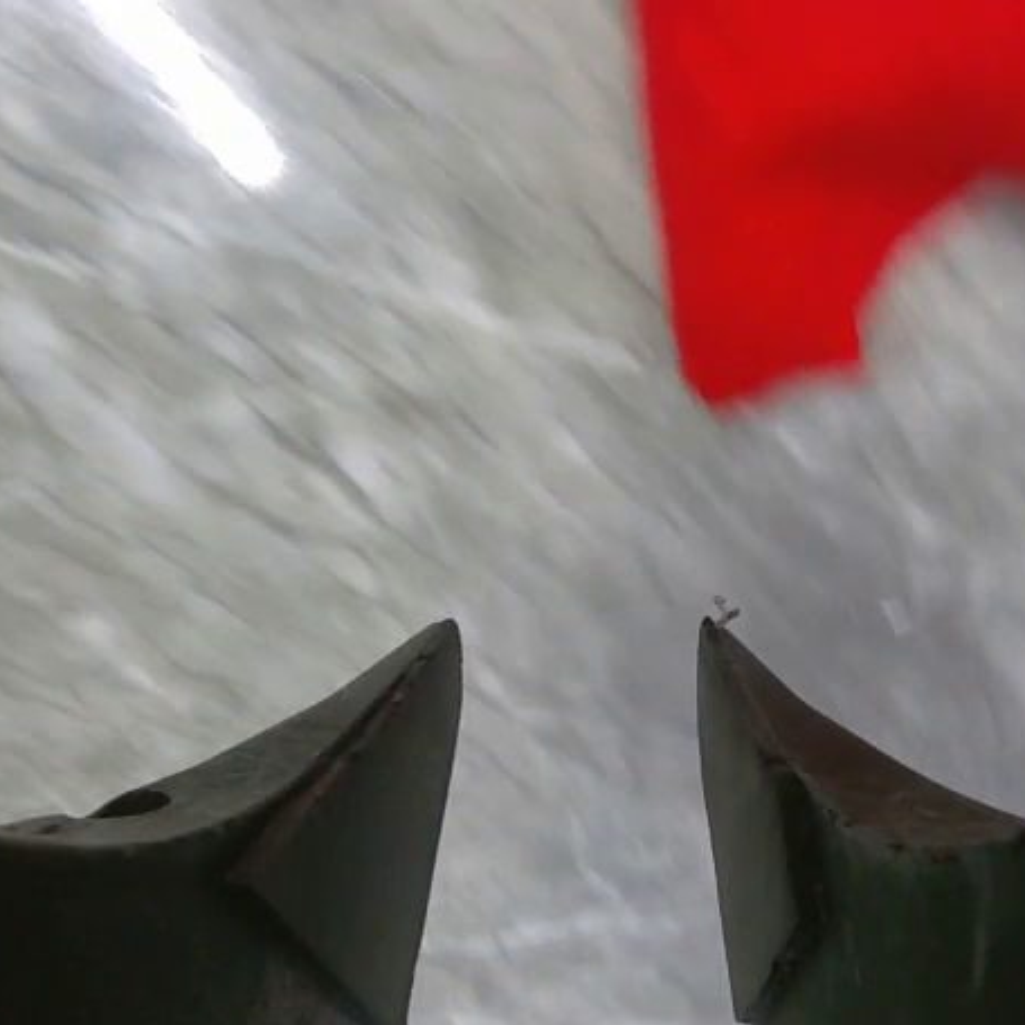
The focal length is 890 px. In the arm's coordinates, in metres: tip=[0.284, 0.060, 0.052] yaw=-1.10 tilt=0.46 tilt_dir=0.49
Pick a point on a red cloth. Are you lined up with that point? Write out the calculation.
Red cloth: pixel (810, 122)
Spot straight below the gripper: (585, 539)
Error right in the picture ≈ 0.039 m
Error up in the picture ≈ 0.080 m
Picture right, in the arm's axes = (cos(yaw), sin(yaw)) = (cos(-1.10), sin(-1.10)) = (0.454, -0.891)
Picture up, in the arm's axes = (-sin(yaw), cos(yaw)) = (0.891, 0.454)
Move = error right · picture right + error up · picture up = 0.039 · (0.454, -0.891) + 0.080 · (0.891, 0.454) = (0.089, 0.002) m
Target = tip + move = (0.284, 0.060) + (0.089, 0.002) = (0.373, 0.062) m
Length of the move = √(0.089² + 0.002²) = 0.089 m
Lined up (within 0.02 m)? 0.089 ≥ 0.02, so no
